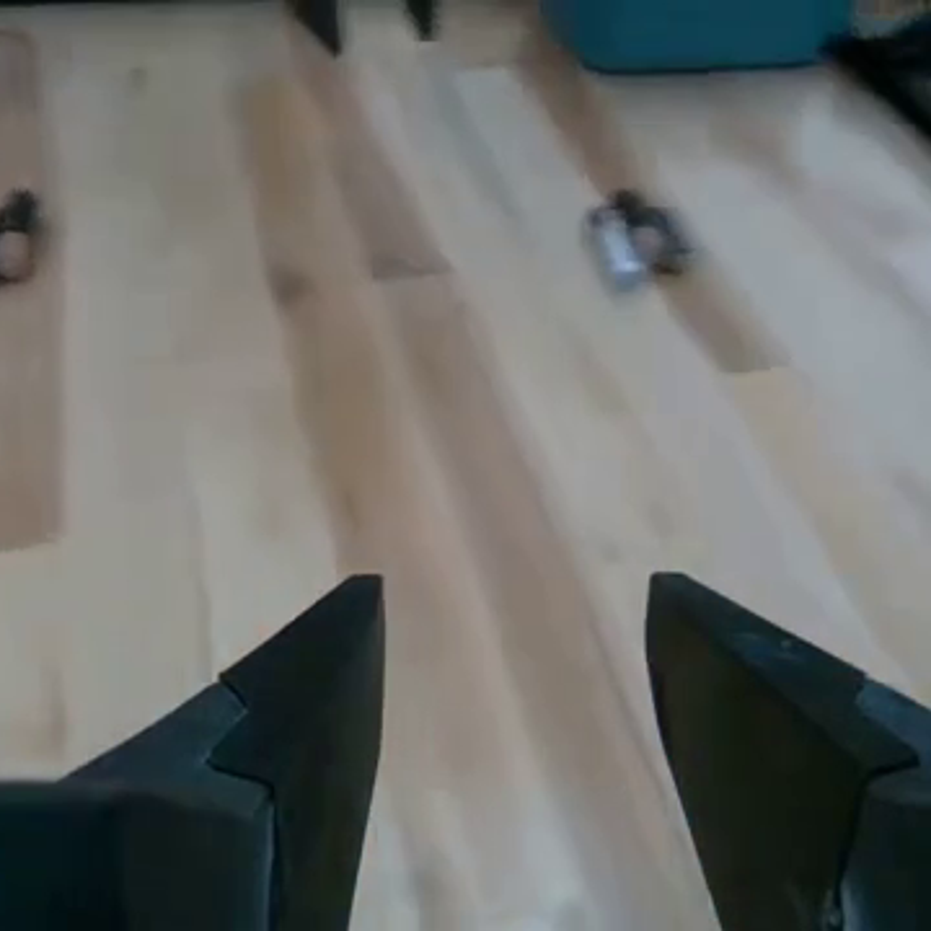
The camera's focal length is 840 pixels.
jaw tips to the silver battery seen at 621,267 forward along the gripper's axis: 29.4 cm.
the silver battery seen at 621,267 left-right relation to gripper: Right.
